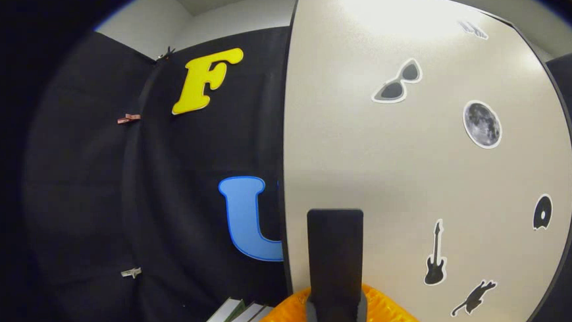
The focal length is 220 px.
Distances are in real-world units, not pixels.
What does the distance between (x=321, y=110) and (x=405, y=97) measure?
0.219 feet

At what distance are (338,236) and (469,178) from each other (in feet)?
0.397

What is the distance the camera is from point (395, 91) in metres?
0.147

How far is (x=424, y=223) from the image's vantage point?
127 mm

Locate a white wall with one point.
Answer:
(228, 14)

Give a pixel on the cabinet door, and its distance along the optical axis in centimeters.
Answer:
(412,172), 13.5 centimeters

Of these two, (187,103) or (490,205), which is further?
(187,103)

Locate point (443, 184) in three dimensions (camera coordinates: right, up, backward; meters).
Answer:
(0.115, -0.016, -0.128)

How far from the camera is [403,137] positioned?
0.461 ft

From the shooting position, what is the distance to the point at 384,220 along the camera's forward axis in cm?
13.5

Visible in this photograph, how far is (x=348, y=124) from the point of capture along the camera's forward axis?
0.152m

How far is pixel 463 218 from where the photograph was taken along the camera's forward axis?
0.119 m

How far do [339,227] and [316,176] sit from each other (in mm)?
56

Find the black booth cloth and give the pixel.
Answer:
[187, 225]

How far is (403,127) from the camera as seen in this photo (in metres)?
0.141

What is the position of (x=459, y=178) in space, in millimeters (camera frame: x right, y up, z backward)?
(130, -10, -125)

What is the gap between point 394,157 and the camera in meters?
0.140

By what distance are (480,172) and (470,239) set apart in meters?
0.065

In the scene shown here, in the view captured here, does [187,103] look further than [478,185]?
Yes
